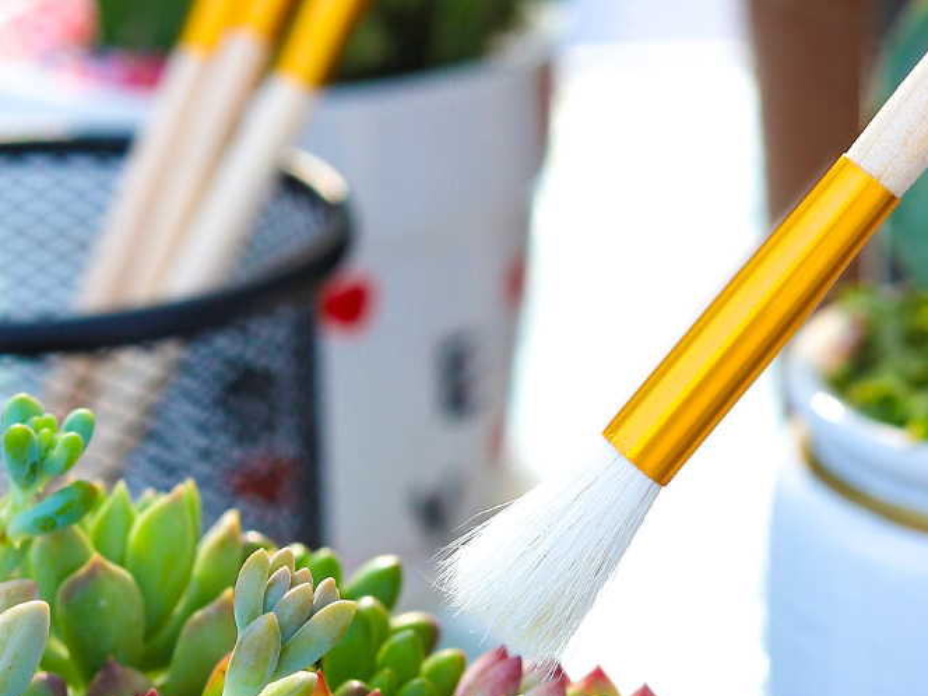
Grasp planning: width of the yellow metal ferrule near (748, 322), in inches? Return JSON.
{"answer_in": 0.3}
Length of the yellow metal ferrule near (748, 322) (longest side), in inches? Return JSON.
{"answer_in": 1.3}
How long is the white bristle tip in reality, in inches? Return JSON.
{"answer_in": 0.8}
